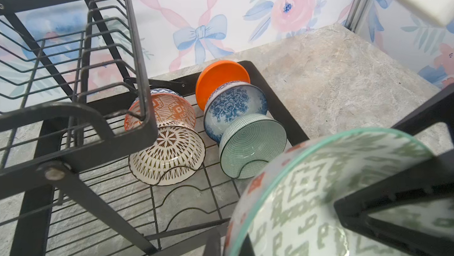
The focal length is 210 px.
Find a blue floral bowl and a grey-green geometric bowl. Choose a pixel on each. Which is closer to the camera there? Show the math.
Blue floral bowl: pixel (238, 99), depth ≈ 40.3 cm
Grey-green geometric bowl: pixel (253, 139), depth ≈ 35.5 cm
Depths: 35.5 < 40.3
Closer to the camera: grey-green geometric bowl
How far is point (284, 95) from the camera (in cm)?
48.8
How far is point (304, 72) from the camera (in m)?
0.538
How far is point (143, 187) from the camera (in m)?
0.360
